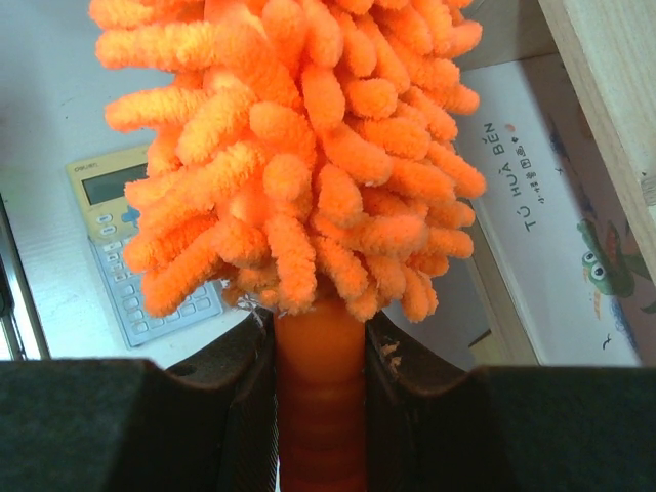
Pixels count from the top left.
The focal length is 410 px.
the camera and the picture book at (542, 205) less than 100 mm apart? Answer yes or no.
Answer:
no
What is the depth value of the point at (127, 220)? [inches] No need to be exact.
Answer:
13 in
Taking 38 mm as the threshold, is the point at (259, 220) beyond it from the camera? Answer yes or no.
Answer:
yes
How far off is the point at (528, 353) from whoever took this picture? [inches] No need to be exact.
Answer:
11 in
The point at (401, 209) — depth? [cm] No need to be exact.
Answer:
9 cm
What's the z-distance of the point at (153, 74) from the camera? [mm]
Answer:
376 mm
